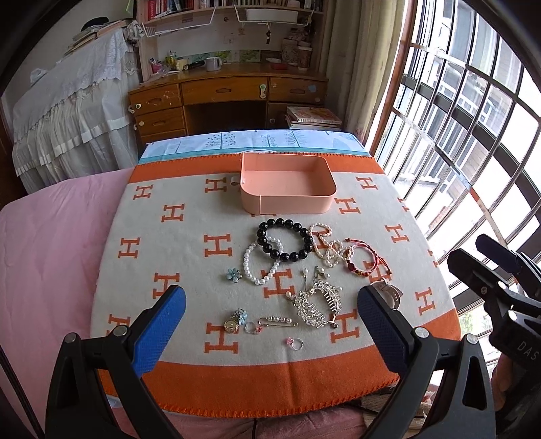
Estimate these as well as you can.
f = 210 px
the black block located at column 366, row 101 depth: Not found.
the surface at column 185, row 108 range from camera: 40 inches.
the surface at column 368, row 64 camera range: 22 inches.
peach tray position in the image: column 287, row 203
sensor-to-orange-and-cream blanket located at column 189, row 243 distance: 13 inches.
